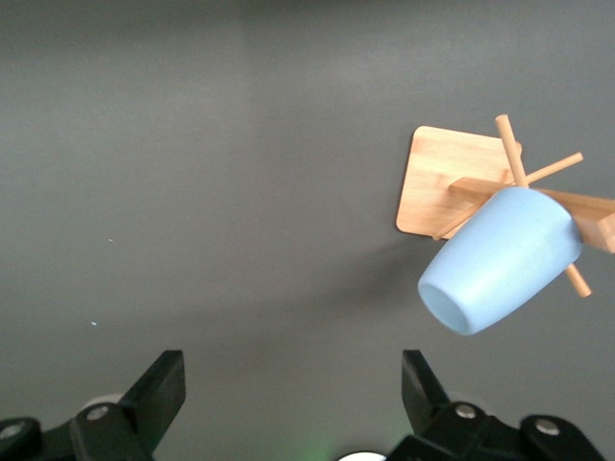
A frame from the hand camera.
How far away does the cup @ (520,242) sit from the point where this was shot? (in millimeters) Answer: Somewhere near 264 millimeters.
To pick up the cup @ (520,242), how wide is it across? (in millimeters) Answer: It's about 71 millimeters across.
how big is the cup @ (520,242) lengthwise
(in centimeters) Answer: 12.2 centimeters end to end.
